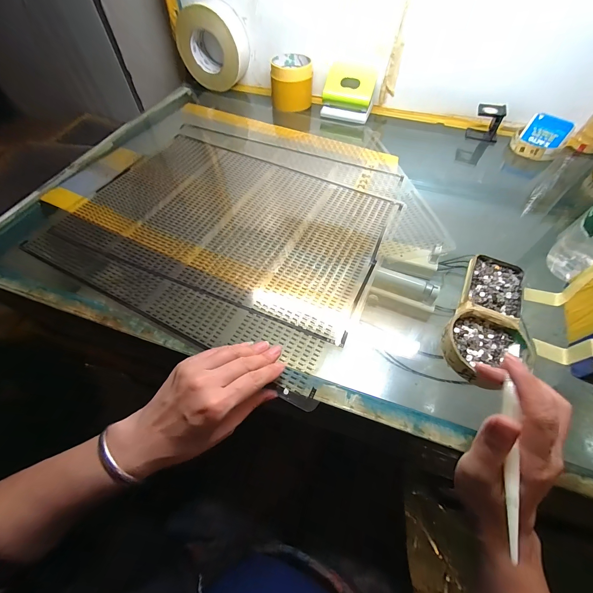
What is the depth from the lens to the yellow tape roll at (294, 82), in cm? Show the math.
Opposite edges: (291, 53), (291, 112)
True span across the line of sight ≈ 12.5 cm
Span in the image = 112 - 53 = 59 px
Focal length ≈ 280 px
Distance = focal length · true span / span in the image = 280 · 12.5 / 59 = 59.3 cm
